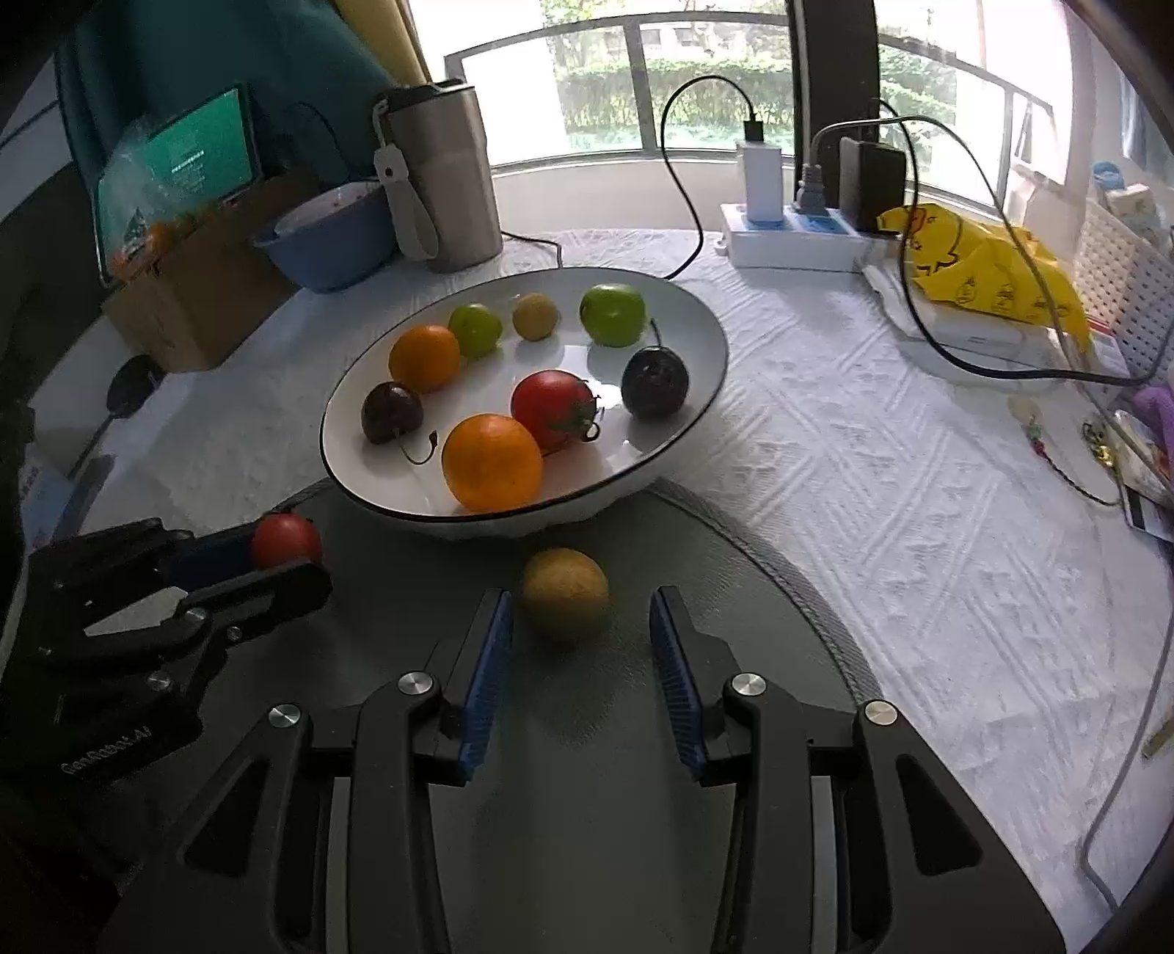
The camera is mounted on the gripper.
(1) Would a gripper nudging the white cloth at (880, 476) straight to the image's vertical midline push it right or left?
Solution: Left
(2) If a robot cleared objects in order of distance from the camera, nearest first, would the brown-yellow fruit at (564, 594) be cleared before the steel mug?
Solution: Yes
